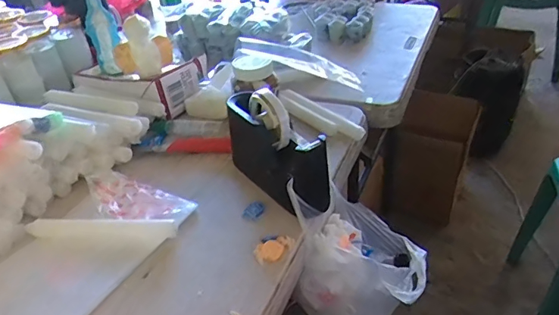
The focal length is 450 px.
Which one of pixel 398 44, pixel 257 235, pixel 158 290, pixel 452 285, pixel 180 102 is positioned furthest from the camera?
pixel 452 285

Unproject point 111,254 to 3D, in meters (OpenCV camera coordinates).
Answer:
(-0.207, 0.119, 0.558)

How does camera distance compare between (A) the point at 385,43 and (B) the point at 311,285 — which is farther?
(A) the point at 385,43

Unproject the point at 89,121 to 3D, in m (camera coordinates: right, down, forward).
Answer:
(-0.278, -0.053, 0.661)

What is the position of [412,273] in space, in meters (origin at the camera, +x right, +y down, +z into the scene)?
(0.173, 0.151, 0.587)

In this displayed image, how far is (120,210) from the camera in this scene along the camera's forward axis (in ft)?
1.997

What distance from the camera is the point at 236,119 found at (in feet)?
2.051

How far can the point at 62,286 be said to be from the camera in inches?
21.16

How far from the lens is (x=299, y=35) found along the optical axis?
982 millimetres

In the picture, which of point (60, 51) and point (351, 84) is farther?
point (60, 51)

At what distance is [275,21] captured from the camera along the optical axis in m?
0.952

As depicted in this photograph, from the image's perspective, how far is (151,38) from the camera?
839 mm

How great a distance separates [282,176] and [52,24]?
0.664 m

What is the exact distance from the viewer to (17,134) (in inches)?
22.47

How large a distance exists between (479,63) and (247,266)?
151.4 centimetres

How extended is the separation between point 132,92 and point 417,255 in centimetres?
54.4

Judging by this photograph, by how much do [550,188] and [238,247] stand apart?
36.58 inches

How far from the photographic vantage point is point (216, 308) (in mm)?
479

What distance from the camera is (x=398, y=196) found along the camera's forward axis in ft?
5.006

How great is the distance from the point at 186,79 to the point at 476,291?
1020mm

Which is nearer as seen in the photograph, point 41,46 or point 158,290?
point 158,290

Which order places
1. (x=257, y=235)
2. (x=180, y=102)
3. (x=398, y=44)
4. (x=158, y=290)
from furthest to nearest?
(x=398, y=44), (x=180, y=102), (x=257, y=235), (x=158, y=290)

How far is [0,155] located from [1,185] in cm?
4.0
